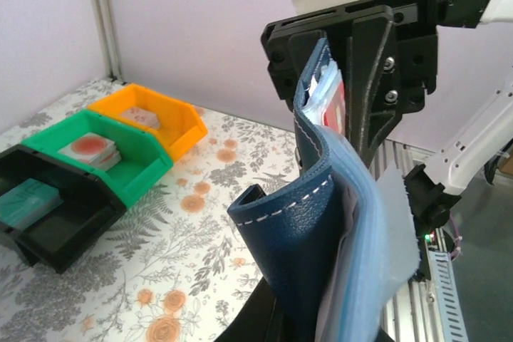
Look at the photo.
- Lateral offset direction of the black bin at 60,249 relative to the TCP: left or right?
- left
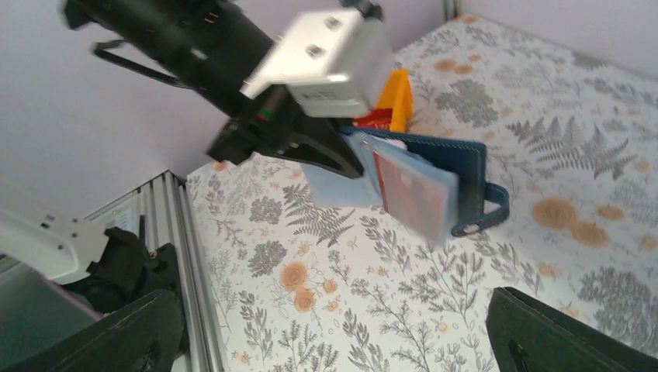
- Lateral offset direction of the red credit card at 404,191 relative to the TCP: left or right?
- right
